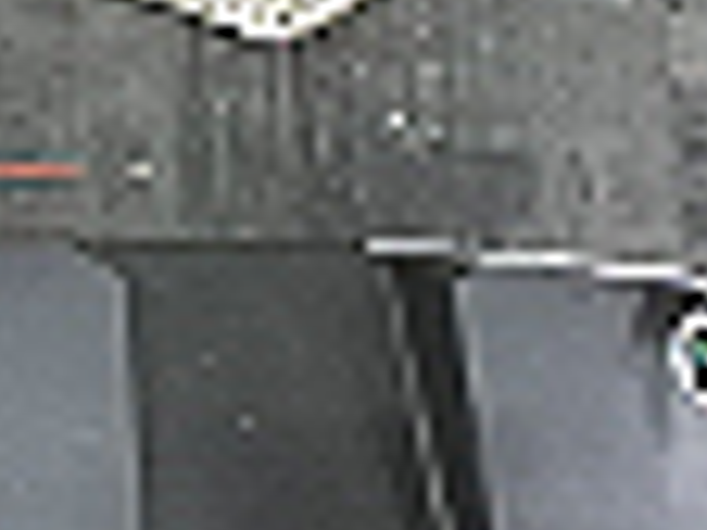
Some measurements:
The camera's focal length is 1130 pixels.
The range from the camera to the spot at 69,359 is 501 mm.
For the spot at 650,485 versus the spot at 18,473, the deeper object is the spot at 650,485.
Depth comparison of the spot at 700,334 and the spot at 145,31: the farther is the spot at 145,31.
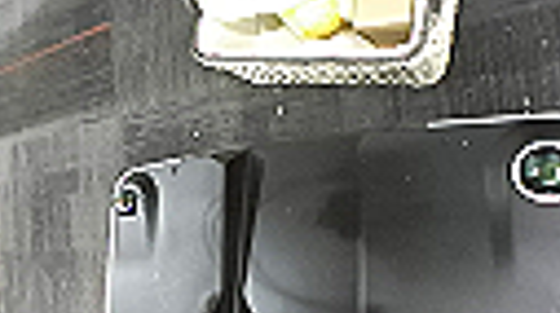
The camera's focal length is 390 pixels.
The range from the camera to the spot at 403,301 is 384 mm.
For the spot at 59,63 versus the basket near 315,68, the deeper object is the spot at 59,63.
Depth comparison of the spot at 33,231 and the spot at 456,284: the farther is the spot at 33,231.
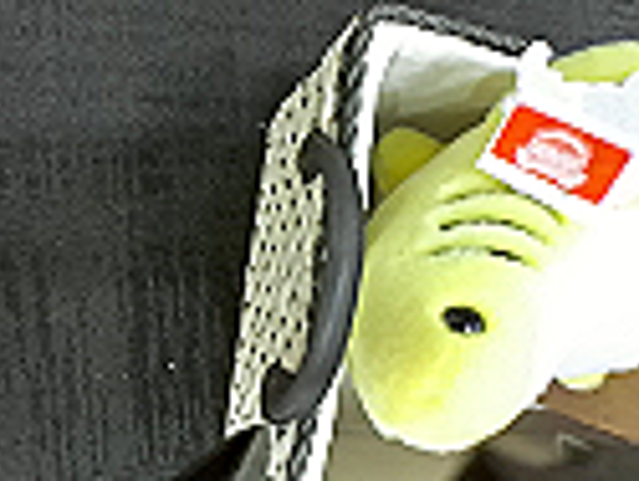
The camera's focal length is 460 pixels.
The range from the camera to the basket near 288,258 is 285 mm.
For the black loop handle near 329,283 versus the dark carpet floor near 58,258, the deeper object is the dark carpet floor.
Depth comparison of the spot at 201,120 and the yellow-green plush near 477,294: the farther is the spot at 201,120.
